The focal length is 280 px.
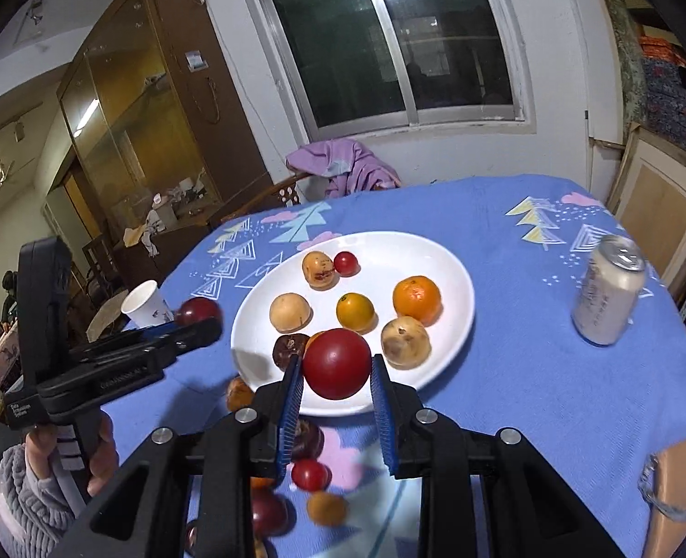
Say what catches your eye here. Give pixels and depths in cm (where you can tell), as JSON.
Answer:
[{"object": "red tomato", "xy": [336, 364], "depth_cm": 11.7}, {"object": "wooden chair", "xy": [280, 185], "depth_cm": 115.6}, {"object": "tall brown glass-fronted cabinet", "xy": [152, 129]}, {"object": "crumpled lilac garment", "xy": [345, 166], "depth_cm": 102.7}, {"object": "white plastered wall", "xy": [474, 161], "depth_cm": 112.7}]

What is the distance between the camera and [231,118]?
1.161 meters

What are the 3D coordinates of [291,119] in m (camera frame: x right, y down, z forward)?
(-0.256, -0.816, 1.269)

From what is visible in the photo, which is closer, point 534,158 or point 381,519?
point 381,519

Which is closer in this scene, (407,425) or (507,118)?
(407,425)

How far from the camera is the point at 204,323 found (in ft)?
0.608

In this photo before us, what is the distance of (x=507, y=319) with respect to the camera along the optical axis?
0.820 ft

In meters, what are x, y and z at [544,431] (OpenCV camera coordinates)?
(0.158, 0.115, 0.154)

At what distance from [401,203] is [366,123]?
1.036 meters

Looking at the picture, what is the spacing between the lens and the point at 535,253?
306 mm

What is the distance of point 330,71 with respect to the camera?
1.166 metres

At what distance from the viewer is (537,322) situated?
0.234 metres

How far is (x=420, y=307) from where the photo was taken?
0.251 metres

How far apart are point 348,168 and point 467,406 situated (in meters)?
0.980

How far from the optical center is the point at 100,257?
1396 mm

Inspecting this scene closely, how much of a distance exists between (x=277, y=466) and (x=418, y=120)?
1445 millimetres

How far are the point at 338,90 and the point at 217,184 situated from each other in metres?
0.775

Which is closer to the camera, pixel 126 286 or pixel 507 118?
pixel 507 118
